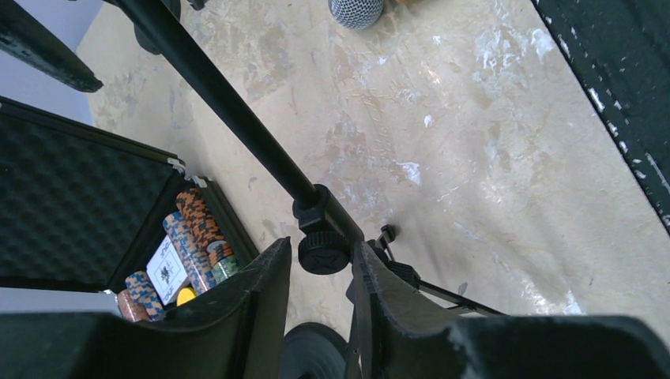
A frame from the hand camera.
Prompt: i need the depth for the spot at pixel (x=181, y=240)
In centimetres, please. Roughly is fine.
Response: approximately 44 cm

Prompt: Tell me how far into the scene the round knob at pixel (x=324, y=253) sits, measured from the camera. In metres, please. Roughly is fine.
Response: approximately 0.14 m

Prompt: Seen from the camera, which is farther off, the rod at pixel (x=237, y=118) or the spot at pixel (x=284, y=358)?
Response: the spot at pixel (x=284, y=358)

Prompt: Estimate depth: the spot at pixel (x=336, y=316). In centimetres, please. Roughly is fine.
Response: approximately 36 cm

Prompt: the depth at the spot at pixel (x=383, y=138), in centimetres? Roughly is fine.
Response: approximately 33 cm

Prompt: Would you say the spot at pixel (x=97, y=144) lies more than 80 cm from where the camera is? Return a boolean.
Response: false

